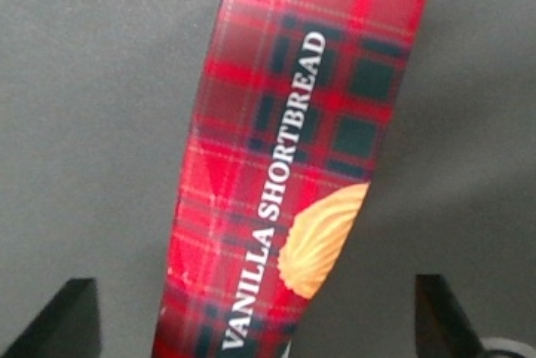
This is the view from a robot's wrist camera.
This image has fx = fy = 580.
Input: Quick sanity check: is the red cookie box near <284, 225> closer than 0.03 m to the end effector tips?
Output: no
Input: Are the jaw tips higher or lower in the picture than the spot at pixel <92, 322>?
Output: higher
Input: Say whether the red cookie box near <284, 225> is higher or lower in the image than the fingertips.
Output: higher
